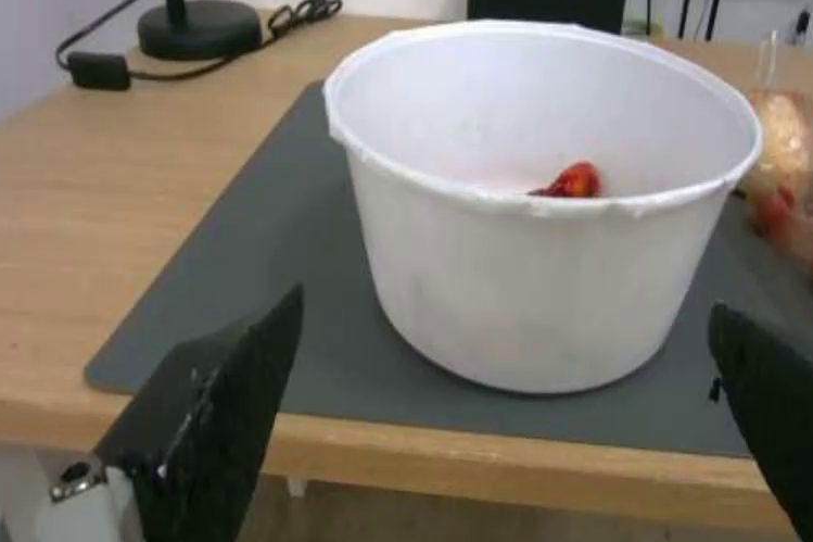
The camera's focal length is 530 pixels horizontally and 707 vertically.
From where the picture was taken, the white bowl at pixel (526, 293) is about 24.3 cm away.
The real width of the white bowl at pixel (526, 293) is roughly 20.3 cm.
